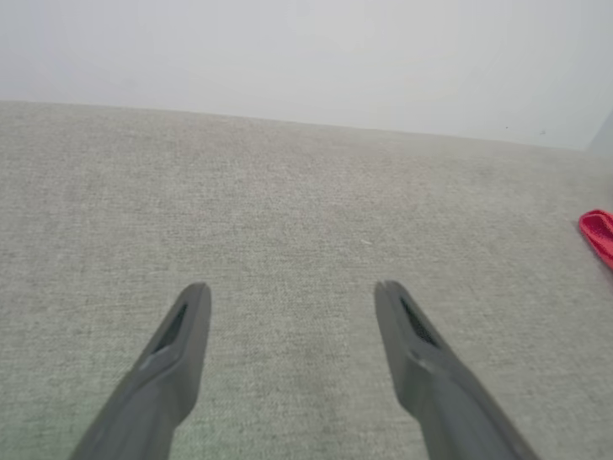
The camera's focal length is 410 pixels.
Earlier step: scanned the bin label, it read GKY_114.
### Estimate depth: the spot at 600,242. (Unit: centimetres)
23.8 cm

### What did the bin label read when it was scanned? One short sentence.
The bin label read GKY_114.

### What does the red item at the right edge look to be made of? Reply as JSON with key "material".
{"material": "fabric"}

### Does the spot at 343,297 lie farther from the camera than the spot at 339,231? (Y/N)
N

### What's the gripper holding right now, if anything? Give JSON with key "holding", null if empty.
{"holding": null}

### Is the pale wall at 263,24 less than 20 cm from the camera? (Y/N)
N

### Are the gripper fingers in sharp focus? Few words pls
No, they're blurry.

